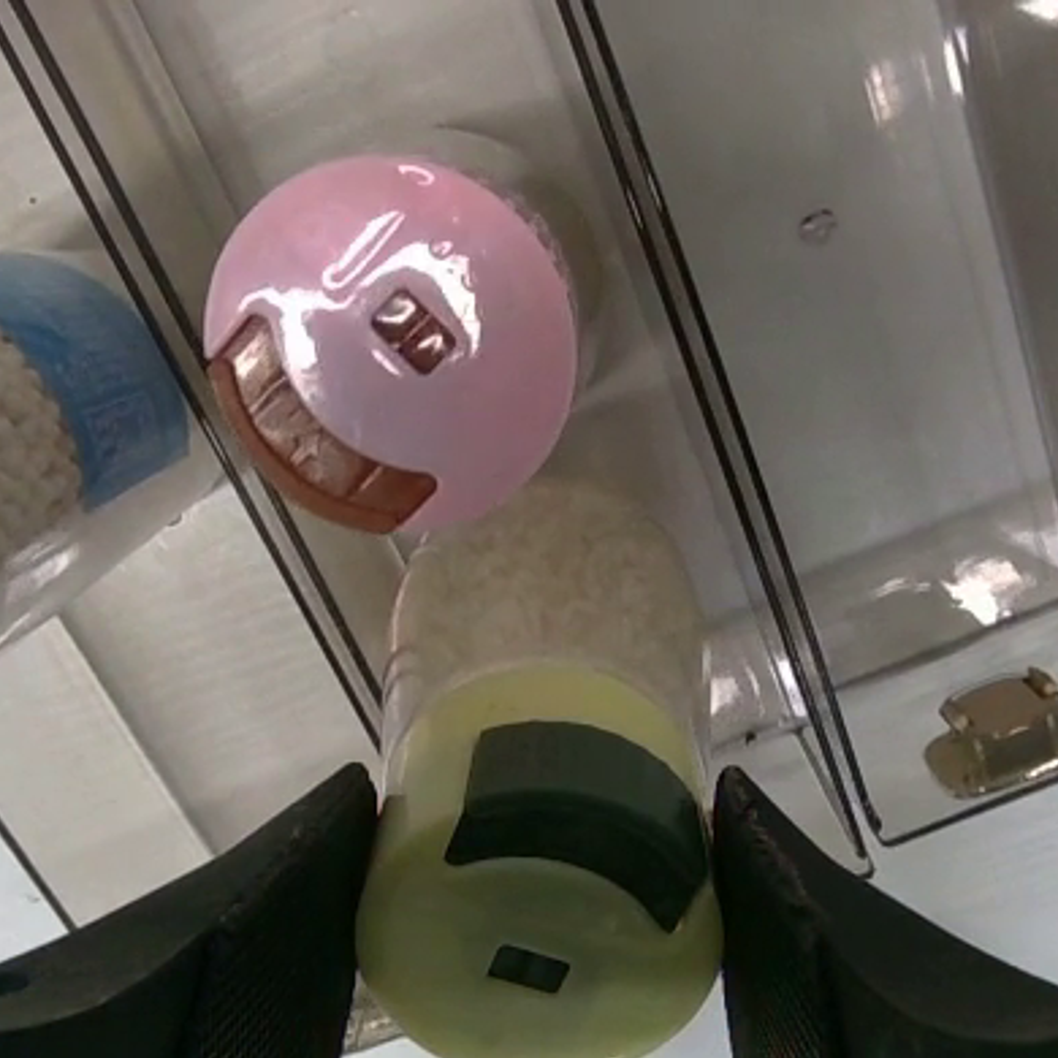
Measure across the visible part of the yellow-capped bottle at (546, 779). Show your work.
Actual size ≈ 4.3 cm
Opposite edges: (386, 779), (706, 779)
Size in pixels = 706 − 386 = 320 px
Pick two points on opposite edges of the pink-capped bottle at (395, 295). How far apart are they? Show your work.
Actual size ≈ 4.4 cm
Opposite edges: (359, 155), (455, 520)
Size in pixels = √((455 − 359)² + (520 − 155)²) = 377 px
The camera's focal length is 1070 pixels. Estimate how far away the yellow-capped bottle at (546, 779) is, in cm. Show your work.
Distance = focal length × actual size ÷ size in pixels = 1070 × 4.3 ÷ 320 = 14.4 cm
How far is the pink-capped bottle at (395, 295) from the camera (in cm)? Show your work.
Distance = focal length × actual size ÷ size in pixels = 1070 × 4.4 ÷ 377 = 12.5 cm
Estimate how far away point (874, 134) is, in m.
0.226
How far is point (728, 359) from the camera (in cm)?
24.2
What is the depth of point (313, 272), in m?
0.127
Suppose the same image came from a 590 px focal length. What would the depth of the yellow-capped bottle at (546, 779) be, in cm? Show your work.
Distance = focal length × actual size ÷ size in pixels = 590 × 4.3 ÷ 320 = 7.9 cm
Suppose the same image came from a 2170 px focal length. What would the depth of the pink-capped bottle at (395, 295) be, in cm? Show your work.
Distance = focal length × actual size ÷ size in pixels = 2170 × 4.4 ÷ 377 = 25.3 cm
